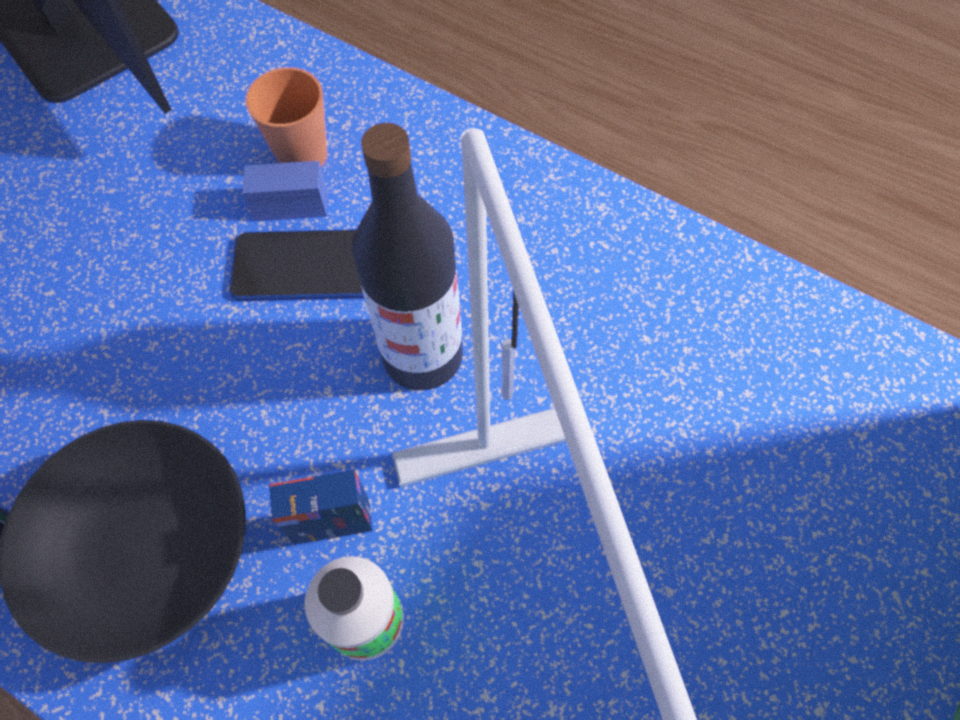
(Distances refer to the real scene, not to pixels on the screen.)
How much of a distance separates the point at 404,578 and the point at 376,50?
163.0 cm

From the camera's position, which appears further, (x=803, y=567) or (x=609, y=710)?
(x=803, y=567)

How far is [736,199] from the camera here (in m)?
1.854

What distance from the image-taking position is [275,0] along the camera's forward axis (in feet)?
6.999

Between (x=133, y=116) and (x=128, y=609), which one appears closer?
(x=128, y=609)

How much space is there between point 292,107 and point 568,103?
1.203 meters

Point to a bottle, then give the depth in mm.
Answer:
[407,268], 615 mm

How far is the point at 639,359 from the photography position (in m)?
0.804

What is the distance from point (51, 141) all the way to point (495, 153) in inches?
18.71

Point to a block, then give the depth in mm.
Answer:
(285, 191), 837 mm

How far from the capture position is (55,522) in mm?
726

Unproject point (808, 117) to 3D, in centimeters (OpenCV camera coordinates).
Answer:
(73.8, -54.5, 194.7)

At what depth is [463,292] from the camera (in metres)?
0.838

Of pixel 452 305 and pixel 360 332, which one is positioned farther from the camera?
pixel 360 332

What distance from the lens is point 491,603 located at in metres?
0.711

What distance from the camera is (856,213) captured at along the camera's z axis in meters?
1.833

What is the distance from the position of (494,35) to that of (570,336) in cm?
146.5

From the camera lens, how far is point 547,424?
76.5 cm

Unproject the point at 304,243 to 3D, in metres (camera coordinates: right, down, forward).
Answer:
(-0.173, -0.115, 0.856)
